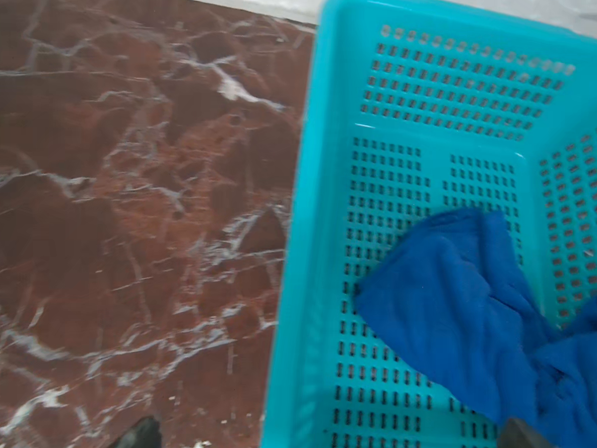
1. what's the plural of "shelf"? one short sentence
The plural of "shelf" is "shelves".
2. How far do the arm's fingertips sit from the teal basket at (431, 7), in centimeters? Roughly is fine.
Distance from the claw tips to the teal basket at (431, 7) is estimated at 28 cm.
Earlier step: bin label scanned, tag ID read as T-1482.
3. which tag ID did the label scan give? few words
Tag ID T-1482
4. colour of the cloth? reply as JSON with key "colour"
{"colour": "blue"}
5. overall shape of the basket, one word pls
rectangular
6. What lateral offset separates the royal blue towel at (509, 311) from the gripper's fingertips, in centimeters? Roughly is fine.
The left-right offset of the royal blue towel at (509, 311) with respect to the end effector is 15 cm right.
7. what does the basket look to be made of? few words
molded plastic
